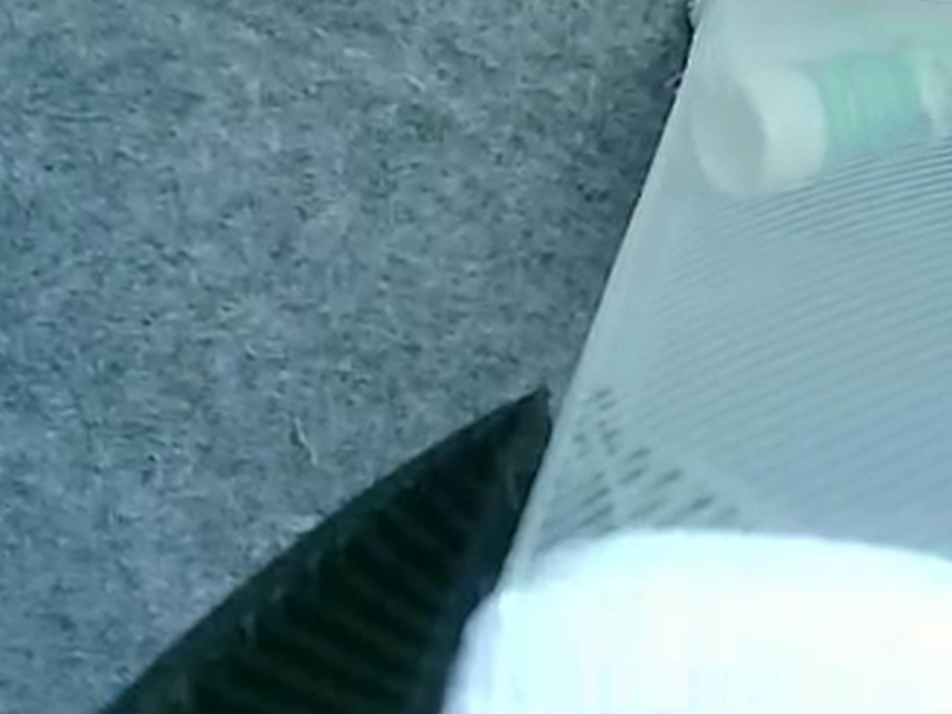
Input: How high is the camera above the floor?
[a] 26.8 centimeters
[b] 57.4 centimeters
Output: a
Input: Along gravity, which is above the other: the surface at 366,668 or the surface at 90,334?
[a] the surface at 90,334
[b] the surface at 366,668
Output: b
